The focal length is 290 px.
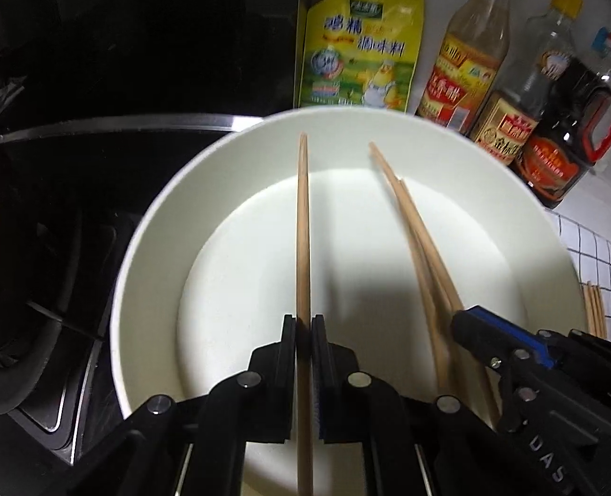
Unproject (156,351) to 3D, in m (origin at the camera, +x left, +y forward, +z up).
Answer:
(0.082, 0.136, -0.057)

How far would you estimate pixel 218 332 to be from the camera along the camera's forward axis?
16.7 centimetres

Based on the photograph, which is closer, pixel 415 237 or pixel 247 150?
pixel 247 150

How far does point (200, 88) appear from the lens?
26.4 cm

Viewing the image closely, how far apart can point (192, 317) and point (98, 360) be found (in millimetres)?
96

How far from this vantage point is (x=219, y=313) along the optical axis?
0.566 ft

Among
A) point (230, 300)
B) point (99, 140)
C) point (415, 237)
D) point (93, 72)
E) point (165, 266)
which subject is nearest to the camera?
point (165, 266)

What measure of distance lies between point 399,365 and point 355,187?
0.140 m

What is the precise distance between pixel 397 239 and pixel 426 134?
88 millimetres

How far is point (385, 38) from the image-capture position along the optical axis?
242 mm

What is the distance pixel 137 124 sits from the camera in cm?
29.9

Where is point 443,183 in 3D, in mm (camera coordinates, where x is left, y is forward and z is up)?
(-119, 224, 56)

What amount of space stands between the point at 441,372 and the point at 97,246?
0.948ft

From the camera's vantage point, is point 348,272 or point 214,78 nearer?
point 348,272

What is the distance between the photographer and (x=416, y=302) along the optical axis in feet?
0.607

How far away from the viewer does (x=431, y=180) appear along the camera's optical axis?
228 millimetres

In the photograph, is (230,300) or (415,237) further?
(415,237)

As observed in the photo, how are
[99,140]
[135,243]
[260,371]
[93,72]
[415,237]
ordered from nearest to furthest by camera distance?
1. [260,371]
2. [135,243]
3. [415,237]
4. [93,72]
5. [99,140]

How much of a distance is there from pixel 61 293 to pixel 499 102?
425mm

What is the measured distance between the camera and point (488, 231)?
0.709 ft

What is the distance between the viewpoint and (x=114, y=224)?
22.2 cm

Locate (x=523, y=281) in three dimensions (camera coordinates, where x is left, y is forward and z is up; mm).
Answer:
(-182, 190, -28)

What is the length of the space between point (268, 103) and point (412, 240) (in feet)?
0.659
